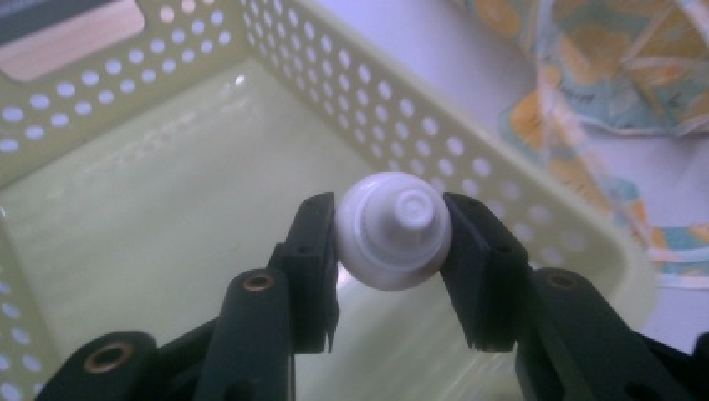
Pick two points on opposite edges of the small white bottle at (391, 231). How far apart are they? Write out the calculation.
Actual size ≈ 2.8 cm
Endpoints: (336, 231), (452, 231)
Size in the image = 452 - 336 = 116 px
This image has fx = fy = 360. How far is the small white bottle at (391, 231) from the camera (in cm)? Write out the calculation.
Depth = focal length · actual size / size in the image = 360 · 2.8 / 116 = 8.7 cm
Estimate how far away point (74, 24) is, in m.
0.20
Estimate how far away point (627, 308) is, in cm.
11.4
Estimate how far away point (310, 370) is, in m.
0.18
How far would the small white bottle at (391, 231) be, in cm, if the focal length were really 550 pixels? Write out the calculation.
Depth = focal length · actual size / size in the image = 550 · 2.8 / 116 = 13.3 cm
